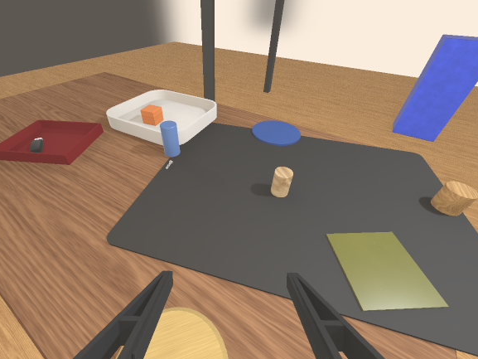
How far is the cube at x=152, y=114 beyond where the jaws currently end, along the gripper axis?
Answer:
39.2 centimeters forward.
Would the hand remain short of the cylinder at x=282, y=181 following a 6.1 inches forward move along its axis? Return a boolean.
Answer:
True
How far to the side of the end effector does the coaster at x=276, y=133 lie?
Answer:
Roughly 10.1 centimeters to the right.
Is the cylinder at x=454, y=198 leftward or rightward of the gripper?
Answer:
I'd say right.
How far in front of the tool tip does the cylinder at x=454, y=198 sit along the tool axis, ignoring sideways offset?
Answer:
21.1 centimeters more.
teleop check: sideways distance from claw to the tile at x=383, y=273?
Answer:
16.9 centimeters to the right, approximately.
